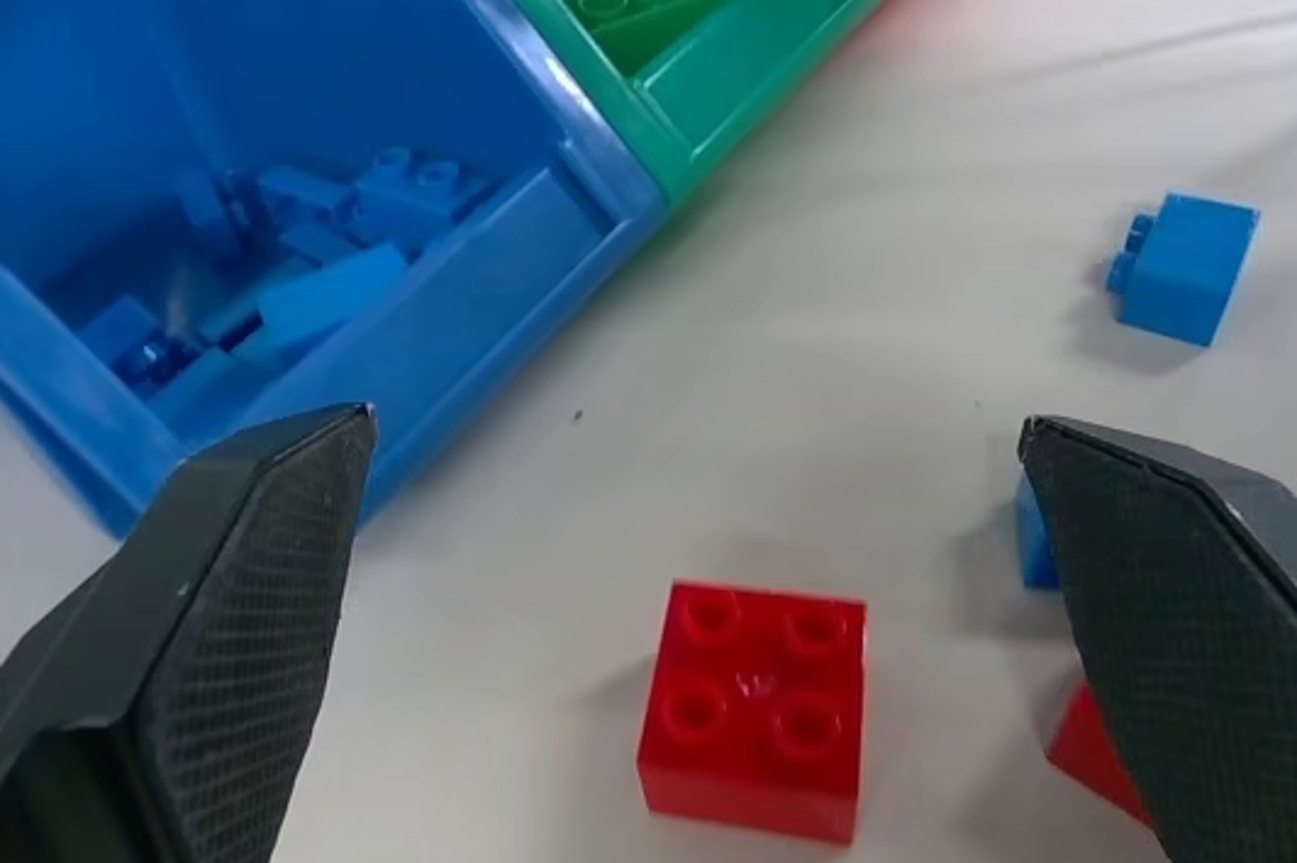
Measured across, the red block located at <752, 708> comes to 3.1 cm.
